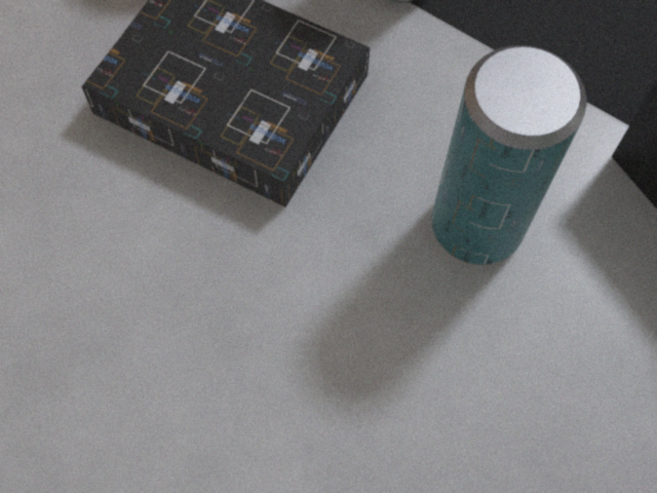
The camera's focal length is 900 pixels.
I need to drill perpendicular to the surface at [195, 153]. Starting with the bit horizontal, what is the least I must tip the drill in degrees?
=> 0 deg
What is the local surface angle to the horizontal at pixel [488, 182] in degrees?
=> 90 deg
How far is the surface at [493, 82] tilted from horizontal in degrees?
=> 0 deg
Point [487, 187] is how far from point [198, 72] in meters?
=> 0.191 meters
